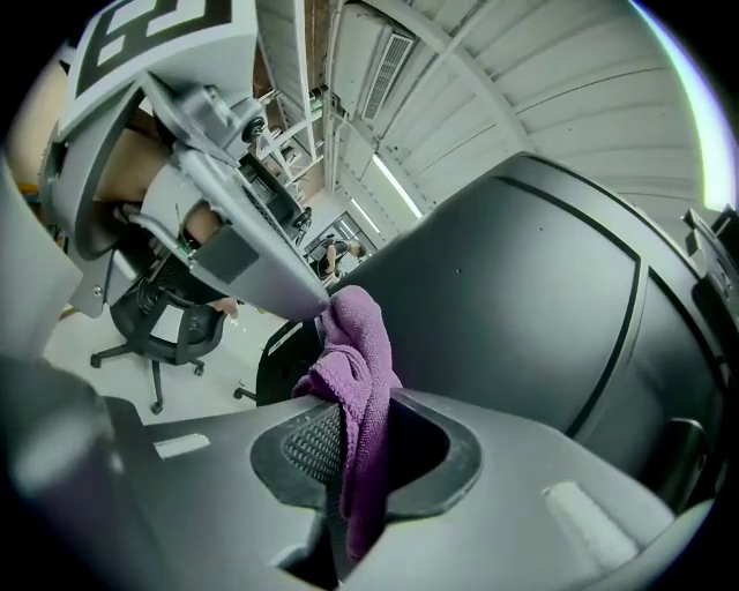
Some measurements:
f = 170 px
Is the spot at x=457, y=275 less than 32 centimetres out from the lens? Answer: Yes
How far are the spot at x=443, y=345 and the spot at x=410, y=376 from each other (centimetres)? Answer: Approximately 3.8 centimetres.
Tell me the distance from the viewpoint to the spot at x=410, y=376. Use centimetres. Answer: It's 13.7 centimetres away.
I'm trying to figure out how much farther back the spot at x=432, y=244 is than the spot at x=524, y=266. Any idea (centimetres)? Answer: I'd say 5.5 centimetres.
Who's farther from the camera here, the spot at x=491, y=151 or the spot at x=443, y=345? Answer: The spot at x=491, y=151 sits farther back.
